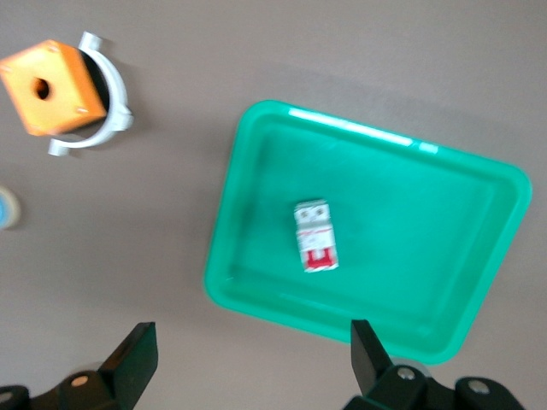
camera depth of the green tray ... 397 millimeters
width across the green tray ... 331 millimeters
